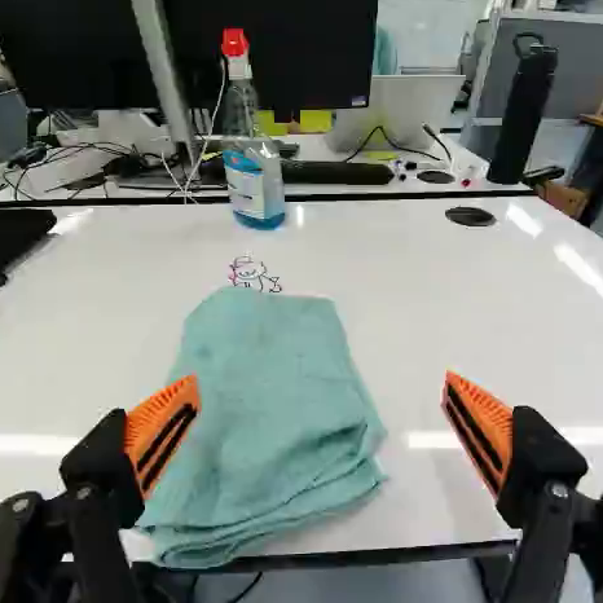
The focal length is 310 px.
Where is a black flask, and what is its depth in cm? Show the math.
Location: (523, 110)
Edges: (507, 106), (542, 114)
Apparent size = √((542 - 507)² + (114 - 106)²) = 36 px
Physical size ≈ 7.3 cm
Depth = focal length · physical size / apparent size = 310 · 7.3 / 36 = 62.9 cm
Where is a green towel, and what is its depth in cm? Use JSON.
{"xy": [265, 414], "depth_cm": 23.3}
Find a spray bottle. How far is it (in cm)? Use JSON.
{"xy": [252, 154], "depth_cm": 47.9}
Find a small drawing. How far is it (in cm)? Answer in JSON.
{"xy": [252, 273], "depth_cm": 44.2}
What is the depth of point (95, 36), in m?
0.50
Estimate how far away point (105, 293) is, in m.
0.41
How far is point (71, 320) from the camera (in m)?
0.36
